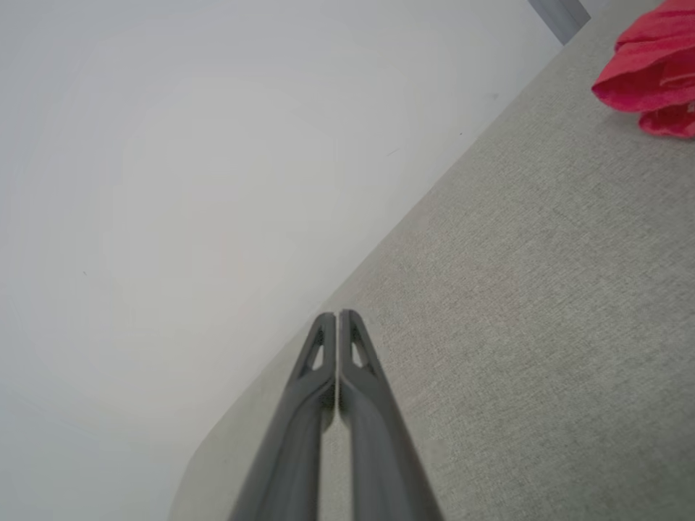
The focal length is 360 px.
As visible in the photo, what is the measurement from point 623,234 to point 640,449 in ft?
0.332

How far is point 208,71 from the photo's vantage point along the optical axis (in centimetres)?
41.7

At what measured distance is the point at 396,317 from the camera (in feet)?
1.000

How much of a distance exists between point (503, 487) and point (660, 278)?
120 millimetres

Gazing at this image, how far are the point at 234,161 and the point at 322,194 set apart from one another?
0.410ft

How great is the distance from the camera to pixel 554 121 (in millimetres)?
276

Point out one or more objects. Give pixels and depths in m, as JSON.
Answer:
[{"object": "garment", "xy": [679, 65], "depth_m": 0.168}]

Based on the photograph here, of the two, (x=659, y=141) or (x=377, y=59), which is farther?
(x=377, y=59)

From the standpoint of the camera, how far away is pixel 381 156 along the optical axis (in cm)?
48.9

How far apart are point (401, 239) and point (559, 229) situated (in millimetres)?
175

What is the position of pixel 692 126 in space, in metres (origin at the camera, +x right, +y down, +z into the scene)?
(0.171, -0.067, 0.175)

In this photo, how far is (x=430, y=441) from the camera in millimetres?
214

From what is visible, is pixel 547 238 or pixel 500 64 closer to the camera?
pixel 547 238

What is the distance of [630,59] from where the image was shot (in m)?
0.184

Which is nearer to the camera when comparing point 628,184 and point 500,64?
point 628,184

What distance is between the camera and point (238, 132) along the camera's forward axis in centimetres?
44.6

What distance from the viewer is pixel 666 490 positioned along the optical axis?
0.417 feet

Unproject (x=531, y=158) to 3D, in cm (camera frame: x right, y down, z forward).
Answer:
(14.0, -7.8, 27.4)
